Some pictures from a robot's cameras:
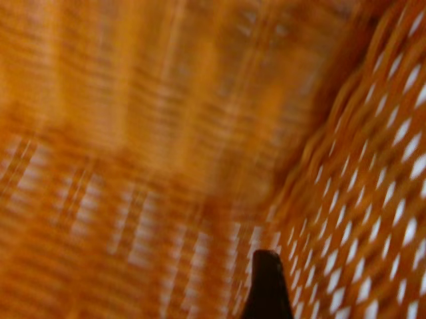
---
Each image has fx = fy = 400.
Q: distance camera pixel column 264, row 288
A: Approx. 0.098 meters.
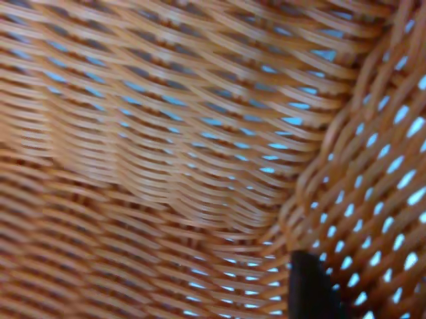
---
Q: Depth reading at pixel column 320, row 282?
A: Approx. 0.101 meters.
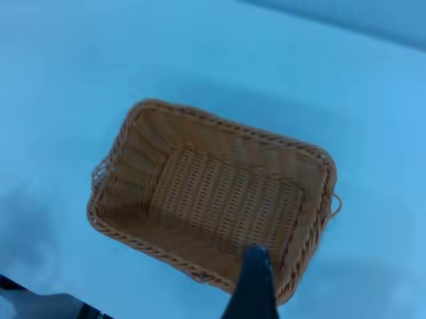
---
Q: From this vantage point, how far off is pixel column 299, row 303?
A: Approx. 0.521 meters.
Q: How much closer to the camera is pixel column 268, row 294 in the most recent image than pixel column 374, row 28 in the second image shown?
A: 0.026 meters.
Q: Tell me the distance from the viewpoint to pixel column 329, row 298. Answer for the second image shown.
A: Approx. 0.094 meters.
